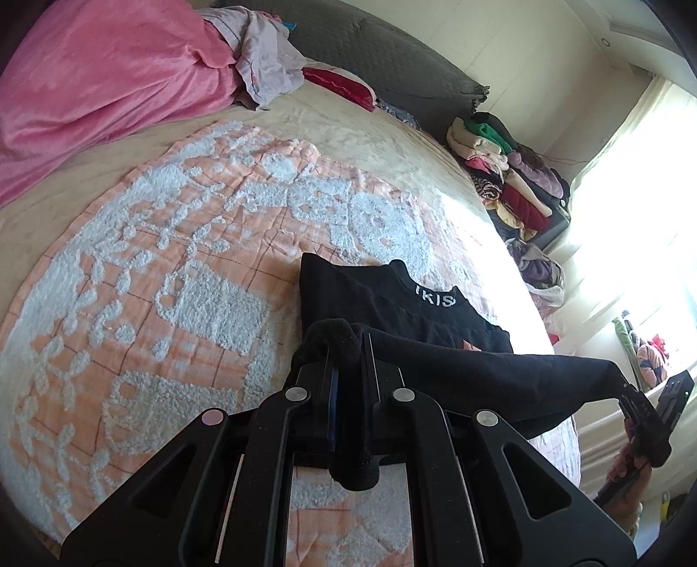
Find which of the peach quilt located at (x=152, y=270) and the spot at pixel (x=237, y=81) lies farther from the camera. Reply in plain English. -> For the peach quilt located at (x=152, y=270) versus the spot at pixel (x=237, y=81), the deeper object is the spot at pixel (x=237, y=81).
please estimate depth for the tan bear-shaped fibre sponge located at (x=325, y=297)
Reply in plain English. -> There isn't a tan bear-shaped fibre sponge in this view.
